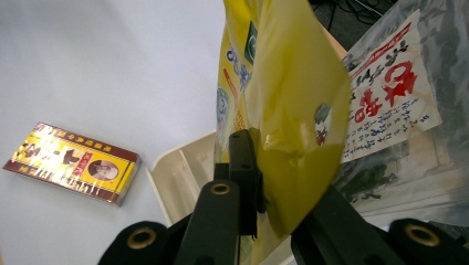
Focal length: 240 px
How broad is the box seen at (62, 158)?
Roughly 58 mm.
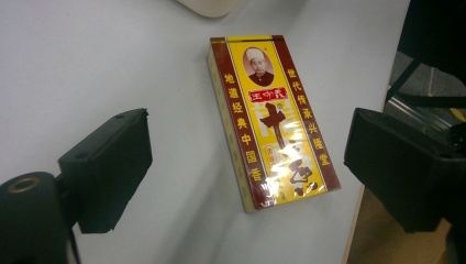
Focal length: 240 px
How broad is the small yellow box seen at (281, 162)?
Roughly 61 mm.
